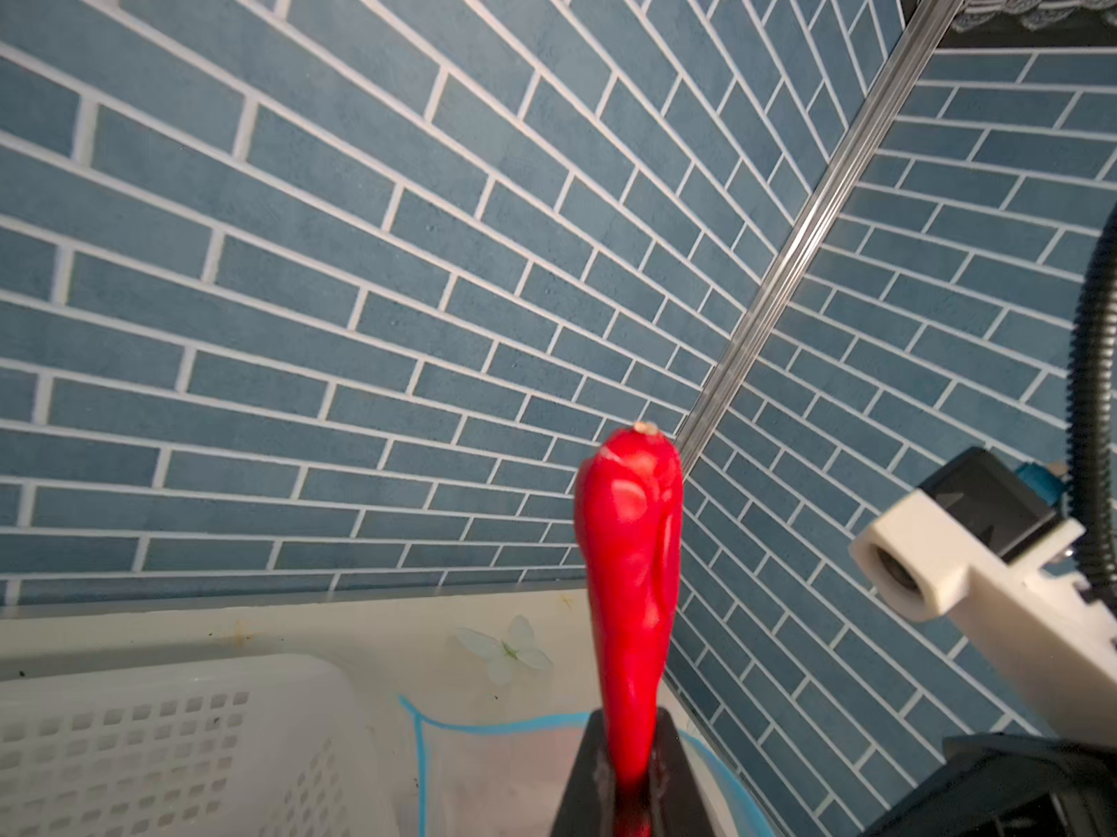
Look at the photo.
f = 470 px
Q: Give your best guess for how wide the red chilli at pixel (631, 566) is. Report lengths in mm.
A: About 13 mm, judging by the image.
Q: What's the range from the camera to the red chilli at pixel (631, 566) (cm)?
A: It's 7 cm away.
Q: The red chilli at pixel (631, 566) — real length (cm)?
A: It measures roughly 5 cm.
